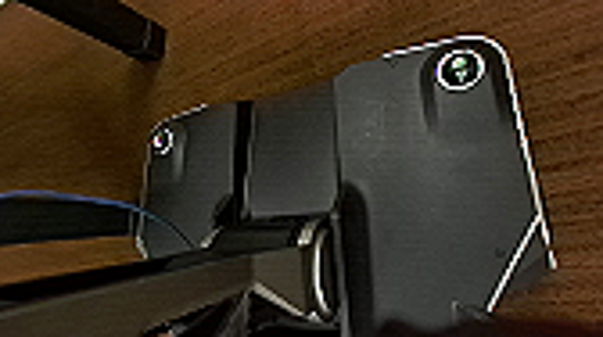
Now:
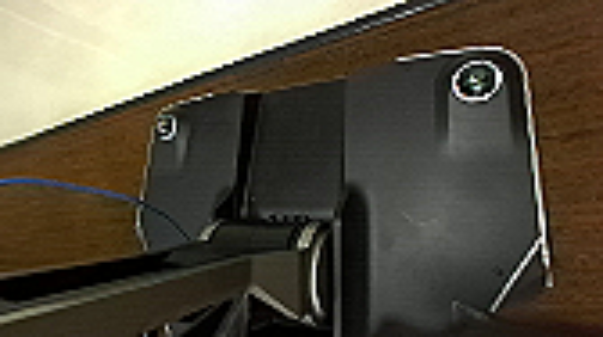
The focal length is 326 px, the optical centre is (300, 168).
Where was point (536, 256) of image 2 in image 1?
[536, 233]
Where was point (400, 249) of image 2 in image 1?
[400, 240]
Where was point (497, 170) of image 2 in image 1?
[488, 154]
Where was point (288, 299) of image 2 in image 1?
[292, 295]
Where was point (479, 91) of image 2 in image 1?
[463, 80]
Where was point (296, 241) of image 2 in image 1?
[296, 240]
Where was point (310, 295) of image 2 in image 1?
[314, 292]
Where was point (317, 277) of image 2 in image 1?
[320, 274]
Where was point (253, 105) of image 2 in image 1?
[245, 113]
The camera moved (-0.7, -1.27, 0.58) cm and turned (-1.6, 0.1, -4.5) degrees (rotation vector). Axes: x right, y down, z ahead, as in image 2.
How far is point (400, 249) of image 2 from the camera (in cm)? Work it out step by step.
Same point in image 1: (400, 240)
Lens distortion: small
With the camera's turn undone = (400, 240) rotated by (1.6, -0.1, 4.5) degrees = (393, 238)
Shift in y = 238 − 249 = -11 px
Pixels from centre = 238 − 168 = 70 px
Depth = (focal length × move down − pixels from centre × move ahead) ÷ shift = (326 × (-1.27) − 70 × 0.58) ÷ (-11) = (-414.02 − 40.6) ÷ (-11) = -454.62 ÷ (-11) = 41.3 cm
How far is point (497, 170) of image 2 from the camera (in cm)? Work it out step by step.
Same point in image 1: (488, 154)
Lens distortion: small
With the camera's turn undone = (488, 154) rotated by (1.6, -0.1, 4.5) degrees = (488, 160)
Shift in y = 160 − 170 = -10 px
Pixels from centre = 160 − 168 = -8 px
Depth = (focal length × move down − pixels from centre × move ahead) ÷ shift = (326 × (-1.27) − (-8) × 0.58) ÷ (-10) = (-414.02 − (-4.64)) ÷ (-10) = -409.38 ÷ (-10) = 40.9 cm
